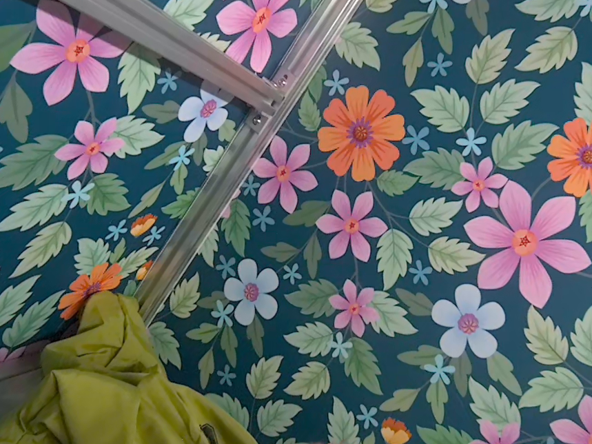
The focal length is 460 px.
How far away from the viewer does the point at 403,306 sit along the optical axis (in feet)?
1.96

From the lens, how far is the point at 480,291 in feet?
1.84

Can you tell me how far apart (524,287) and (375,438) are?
0.887 feet

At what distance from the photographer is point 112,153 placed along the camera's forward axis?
0.51 meters

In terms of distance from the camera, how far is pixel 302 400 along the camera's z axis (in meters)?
0.65

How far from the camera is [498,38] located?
0.55 metres

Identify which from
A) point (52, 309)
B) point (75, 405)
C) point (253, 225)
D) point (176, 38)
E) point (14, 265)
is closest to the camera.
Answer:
point (75, 405)

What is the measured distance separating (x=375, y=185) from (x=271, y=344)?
257 mm

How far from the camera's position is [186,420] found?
1.488 feet

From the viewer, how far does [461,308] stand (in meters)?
0.57

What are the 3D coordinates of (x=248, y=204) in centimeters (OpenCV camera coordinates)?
(-6.7, -2.4, 68.4)

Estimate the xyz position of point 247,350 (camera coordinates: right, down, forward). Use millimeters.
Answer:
(-67, 175, 681)

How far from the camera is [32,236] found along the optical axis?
49.4cm

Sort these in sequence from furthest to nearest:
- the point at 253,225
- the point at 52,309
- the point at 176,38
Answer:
the point at 253,225 → the point at 52,309 → the point at 176,38

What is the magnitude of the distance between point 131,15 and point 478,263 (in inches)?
17.71

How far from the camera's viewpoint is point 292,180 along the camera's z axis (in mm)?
658

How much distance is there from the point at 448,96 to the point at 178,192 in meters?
0.38

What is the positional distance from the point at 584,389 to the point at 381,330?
0.822 feet

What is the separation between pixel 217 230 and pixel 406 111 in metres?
0.32

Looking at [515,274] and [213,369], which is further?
[213,369]

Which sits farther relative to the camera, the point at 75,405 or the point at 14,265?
the point at 14,265

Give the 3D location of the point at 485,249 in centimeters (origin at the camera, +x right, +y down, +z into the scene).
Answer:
(23.8, 3.2, 55.6)

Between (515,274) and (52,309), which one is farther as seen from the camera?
(52,309)
